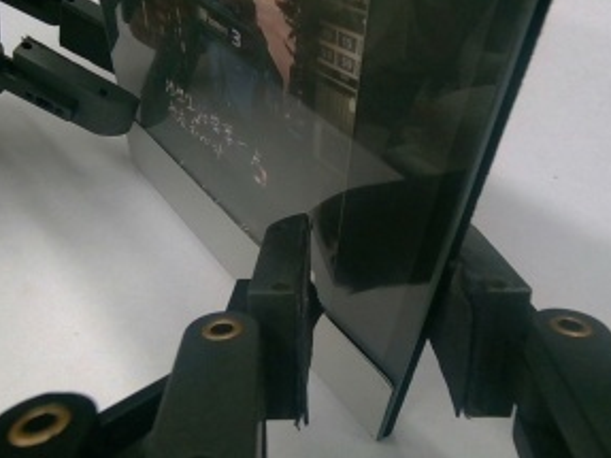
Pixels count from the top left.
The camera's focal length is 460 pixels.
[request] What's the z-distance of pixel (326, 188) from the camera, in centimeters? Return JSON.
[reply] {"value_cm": 8.5}
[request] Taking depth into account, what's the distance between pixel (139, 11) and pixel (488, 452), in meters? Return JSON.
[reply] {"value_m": 0.157}
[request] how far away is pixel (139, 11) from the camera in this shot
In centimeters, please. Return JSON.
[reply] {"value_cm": 13.8}
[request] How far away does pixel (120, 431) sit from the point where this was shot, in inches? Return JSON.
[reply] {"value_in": 2.4}
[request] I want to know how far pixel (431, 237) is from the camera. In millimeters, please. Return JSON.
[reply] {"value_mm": 69}
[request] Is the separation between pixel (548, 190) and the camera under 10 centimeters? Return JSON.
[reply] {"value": false}
